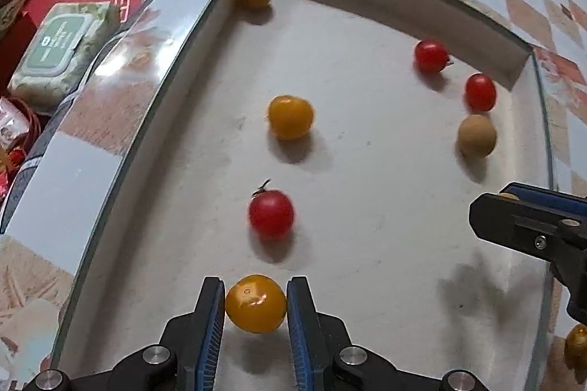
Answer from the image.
Query: Edge to edge, how wide is the yellow tomato at <256, 302>? I need it in cm.
Result: about 2.1 centimetres
Query: Which is at less depth: the yellow tomato at <256, 302> or the white tray at <384, 245>?
Result: the yellow tomato
